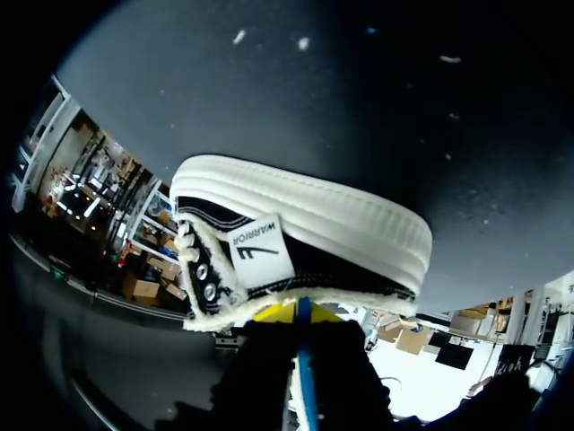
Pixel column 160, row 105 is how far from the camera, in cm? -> Its depth is about 8.1 centimetres.
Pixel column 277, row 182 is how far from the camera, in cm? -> Its depth is about 10.9 centimetres.
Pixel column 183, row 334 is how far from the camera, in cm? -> Its depth is about 304.2 centimetres.
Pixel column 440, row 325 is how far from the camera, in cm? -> Its depth is about 88.9 centimetres.
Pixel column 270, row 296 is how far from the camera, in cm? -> Its depth is about 9.4 centimetres.
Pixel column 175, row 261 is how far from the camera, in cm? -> Its depth is about 242.2 centimetres.
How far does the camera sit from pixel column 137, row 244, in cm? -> About 183.4 centimetres.
